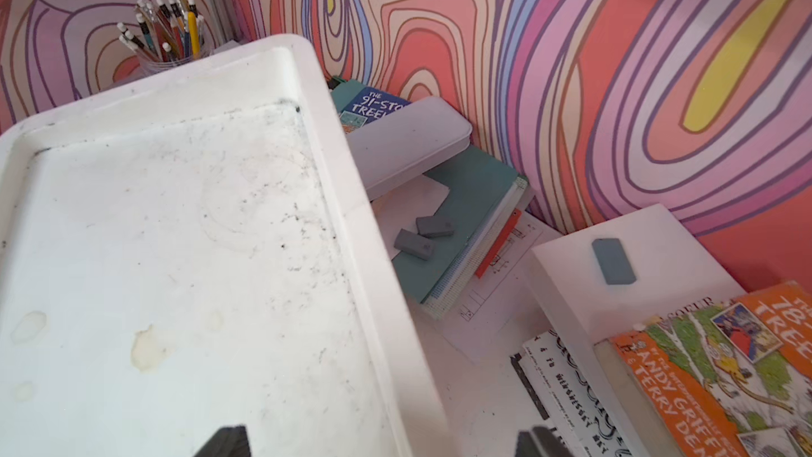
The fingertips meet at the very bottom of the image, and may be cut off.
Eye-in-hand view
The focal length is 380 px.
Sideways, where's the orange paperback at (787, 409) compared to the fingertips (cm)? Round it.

Right by 29cm.

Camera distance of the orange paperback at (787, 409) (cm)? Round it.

27cm.

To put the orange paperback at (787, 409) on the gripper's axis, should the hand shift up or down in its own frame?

Down.

